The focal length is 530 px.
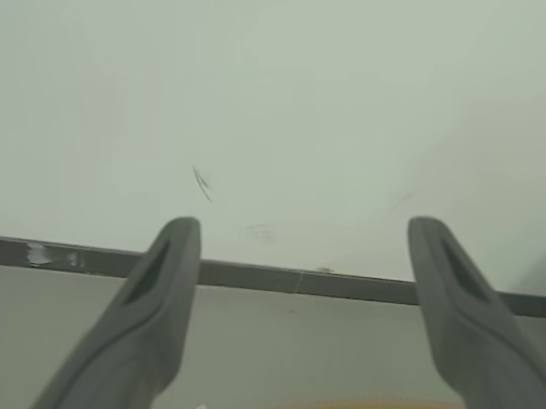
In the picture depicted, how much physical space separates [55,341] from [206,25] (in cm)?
39.9

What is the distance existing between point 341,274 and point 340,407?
0.297 meters

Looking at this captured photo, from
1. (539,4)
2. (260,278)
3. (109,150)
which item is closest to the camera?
(539,4)

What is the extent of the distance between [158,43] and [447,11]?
0.288 meters

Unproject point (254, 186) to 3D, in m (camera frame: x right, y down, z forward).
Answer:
(-0.022, -0.021, 0.643)

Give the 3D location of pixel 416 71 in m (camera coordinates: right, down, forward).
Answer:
(0.152, -0.140, 0.544)

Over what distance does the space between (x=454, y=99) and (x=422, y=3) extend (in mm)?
121

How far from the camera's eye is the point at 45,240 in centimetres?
69.0

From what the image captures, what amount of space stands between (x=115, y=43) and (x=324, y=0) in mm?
208

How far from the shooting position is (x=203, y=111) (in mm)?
573

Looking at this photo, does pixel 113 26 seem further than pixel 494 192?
No

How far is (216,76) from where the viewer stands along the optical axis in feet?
1.787

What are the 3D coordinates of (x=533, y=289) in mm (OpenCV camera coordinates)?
(398, 132, 791)

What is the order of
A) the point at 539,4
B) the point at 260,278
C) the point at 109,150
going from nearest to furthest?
the point at 539,4
the point at 109,150
the point at 260,278

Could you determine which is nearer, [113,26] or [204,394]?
[113,26]

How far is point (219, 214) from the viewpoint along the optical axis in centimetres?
67.0

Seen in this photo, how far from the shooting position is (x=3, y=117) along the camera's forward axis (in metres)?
0.572

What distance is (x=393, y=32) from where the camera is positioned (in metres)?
0.513

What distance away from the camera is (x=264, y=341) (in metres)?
0.693

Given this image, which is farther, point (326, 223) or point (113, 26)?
point (326, 223)

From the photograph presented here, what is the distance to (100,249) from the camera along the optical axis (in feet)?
2.304

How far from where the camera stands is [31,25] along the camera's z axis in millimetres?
505

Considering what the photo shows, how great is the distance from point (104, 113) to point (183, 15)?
14.3 cm
